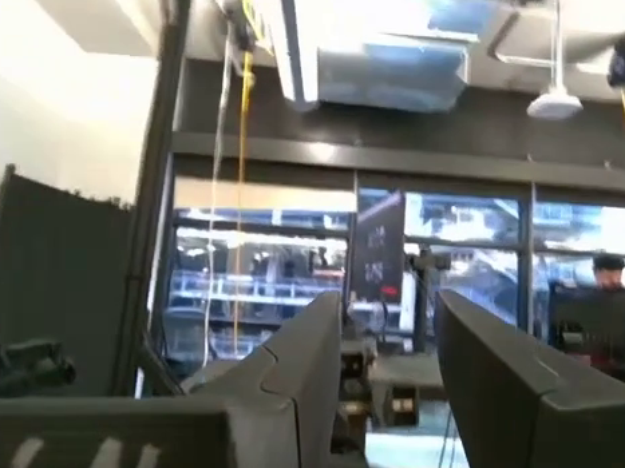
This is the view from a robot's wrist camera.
what is distance of pixel x=2, y=221 to the camera
Somewhere near 3.058m.

What's the z-distance of pixel x=550, y=380 from the camera?
About 0.059m from the camera.

What's the distance from my viewpoint to pixel x=549, y=377?
It's 0.060m away.

Which one's further back, pixel x=371, y=372 or pixel x=153, y=181?
Pixel x=153, y=181 lies farther out.

distance camera pixel x=423, y=203
Roughly 3.959m from the viewpoint.

